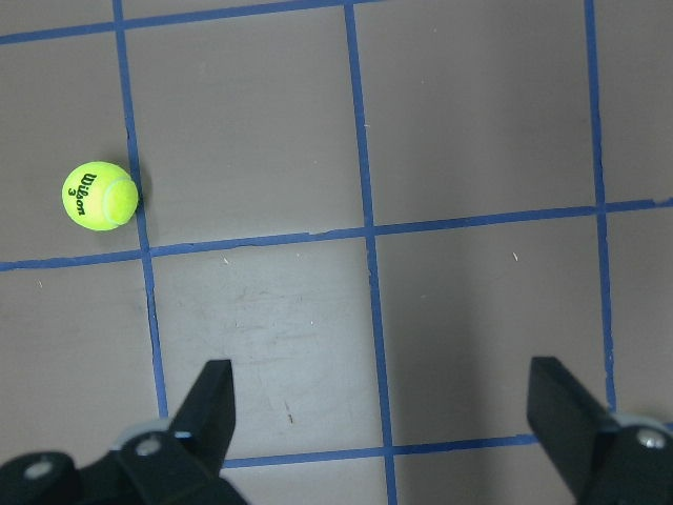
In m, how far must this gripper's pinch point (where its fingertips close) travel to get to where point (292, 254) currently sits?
0.365

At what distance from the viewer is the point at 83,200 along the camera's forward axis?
18.02 inches

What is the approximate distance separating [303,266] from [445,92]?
232 mm

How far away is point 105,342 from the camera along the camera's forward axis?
0.527 metres

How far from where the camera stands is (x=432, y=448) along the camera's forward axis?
0.527 m

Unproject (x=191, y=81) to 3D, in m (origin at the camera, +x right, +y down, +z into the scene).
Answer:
(-0.158, -0.175, 0.507)

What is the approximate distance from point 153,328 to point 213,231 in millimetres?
124

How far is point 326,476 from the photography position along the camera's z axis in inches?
20.93

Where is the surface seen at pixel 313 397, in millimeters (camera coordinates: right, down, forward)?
(-33, 157, 526)

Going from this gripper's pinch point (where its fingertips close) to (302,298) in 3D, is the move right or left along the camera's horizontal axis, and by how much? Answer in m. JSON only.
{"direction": "left", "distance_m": 0.057}

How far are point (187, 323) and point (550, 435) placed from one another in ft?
1.492

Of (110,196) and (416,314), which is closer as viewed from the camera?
(110,196)

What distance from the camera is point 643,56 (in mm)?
496

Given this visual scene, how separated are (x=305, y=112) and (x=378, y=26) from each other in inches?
4.45

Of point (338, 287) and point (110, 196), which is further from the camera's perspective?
point (338, 287)

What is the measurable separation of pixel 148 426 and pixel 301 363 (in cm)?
18.1

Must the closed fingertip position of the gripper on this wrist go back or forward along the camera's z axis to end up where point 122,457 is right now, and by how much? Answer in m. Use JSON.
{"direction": "back", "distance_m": 0.064}

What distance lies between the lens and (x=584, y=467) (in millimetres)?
109

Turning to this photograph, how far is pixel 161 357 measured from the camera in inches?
20.76

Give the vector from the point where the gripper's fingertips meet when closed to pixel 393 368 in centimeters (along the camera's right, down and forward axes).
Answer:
(4.0, 8.7, 36.4)

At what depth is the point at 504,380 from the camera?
20.51 inches

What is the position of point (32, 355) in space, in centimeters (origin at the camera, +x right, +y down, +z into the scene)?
(-33.9, 11.3, 53.0)

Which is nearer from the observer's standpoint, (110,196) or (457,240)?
(110,196)

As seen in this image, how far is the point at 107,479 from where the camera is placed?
9.6 cm

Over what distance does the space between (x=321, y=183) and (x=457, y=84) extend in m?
0.172
